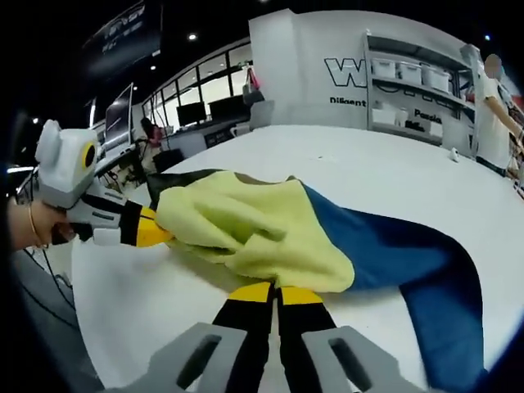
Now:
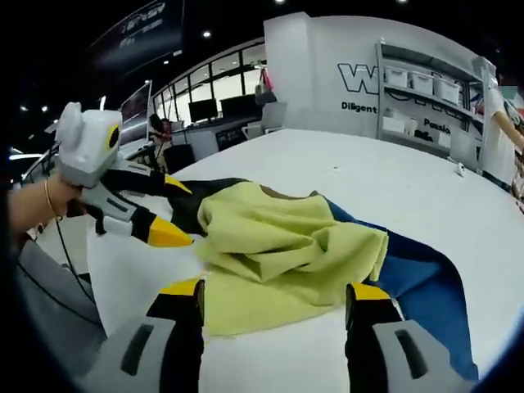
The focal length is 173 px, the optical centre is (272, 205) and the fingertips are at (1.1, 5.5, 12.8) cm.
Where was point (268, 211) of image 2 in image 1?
[240, 197]
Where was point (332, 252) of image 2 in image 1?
[305, 240]
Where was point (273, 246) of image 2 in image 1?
[238, 233]
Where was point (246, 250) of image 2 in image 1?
[210, 240]
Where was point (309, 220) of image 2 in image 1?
[283, 206]
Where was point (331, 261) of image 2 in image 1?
[305, 252]
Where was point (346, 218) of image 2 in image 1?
[326, 204]
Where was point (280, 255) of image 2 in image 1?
[248, 244]
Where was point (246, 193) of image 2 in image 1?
[218, 184]
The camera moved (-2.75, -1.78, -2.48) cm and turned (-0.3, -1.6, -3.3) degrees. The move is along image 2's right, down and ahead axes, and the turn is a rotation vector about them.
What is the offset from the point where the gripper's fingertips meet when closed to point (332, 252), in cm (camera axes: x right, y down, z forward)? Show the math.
In image 1: (305, 240)
Lens distortion: too large to triangulate
Estimated depth ≈ 14.6 cm
Right of the camera ≈ 5.4 cm
Down from the camera ≈ 4.3 cm
From the fingertips = (right, down, depth) − fingertips = (5.4, 4.3, 14.6) − (1.1, 5.5, 12.8) = (4.3, -1.2, 1.8) cm
If I closed now, would that point be between the fingertips? no
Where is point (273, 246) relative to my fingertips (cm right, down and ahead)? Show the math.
In image 1: (238, 233)
Lens distortion: small
Without the rotation = (238, 233) rotated by (0.3, 1.6, 3.3) degrees = (241, 230)
Shift in x = 241 − 273 = -32 px
Pixels from centre = 241 − 272 = -31 px
Depth = (focal length × move right − pixels from centre × move ahead) / shift = (173 × (-2.75) − (-31) × (-2.48)) / (-32) = (-475.75 − 76.88) / (-32) = -552.63 / (-32) = 17.3 cm
Right of the camera = (x − centre x) × depth / focal length = (273 − 272) × 17.3 / 173 = 0.1 cm
Down from the camera = (y − centre y) × depth / focal length = (246 − 205) × 17.3 / 173 = 4.1 cm
From the fingertips = (right, down, depth) − fingertips = (0.1, 4.1, 17.3) − (1.1, 5.5, 12.8) = (-1.0, -1.4, 4.5) cm
If I closed now, would that point be between the fingertips? no
